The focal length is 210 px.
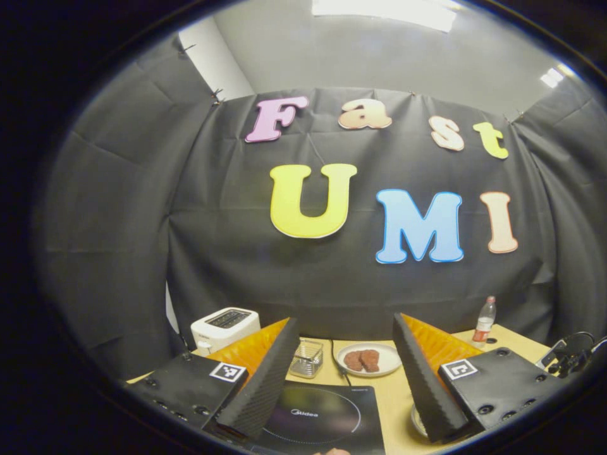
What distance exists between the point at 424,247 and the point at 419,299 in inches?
9.64

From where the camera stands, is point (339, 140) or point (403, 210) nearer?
point (403, 210)

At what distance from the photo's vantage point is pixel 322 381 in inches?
16.57

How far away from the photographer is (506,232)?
59.3 centimetres

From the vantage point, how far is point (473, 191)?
686 mm

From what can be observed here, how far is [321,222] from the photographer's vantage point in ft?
2.575

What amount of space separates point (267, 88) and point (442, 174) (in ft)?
9.425

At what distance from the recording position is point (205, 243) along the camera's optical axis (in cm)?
83.9

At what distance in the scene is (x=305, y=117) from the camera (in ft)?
3.104

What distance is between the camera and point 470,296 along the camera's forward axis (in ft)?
1.969

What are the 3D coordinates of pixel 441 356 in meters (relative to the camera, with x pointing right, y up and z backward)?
(0.068, -0.078, -0.066)

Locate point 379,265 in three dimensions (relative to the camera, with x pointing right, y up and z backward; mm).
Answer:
(291, -170, -727)

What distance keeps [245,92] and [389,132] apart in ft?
7.789

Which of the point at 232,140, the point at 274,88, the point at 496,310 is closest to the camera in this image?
the point at 496,310

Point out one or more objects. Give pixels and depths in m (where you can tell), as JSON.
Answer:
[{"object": "toaster", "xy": [223, 325], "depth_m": 0.474}, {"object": "cooktop", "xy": [315, 420]}]

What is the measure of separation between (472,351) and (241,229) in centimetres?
85.6

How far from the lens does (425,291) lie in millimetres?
664

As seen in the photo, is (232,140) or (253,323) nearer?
(253,323)
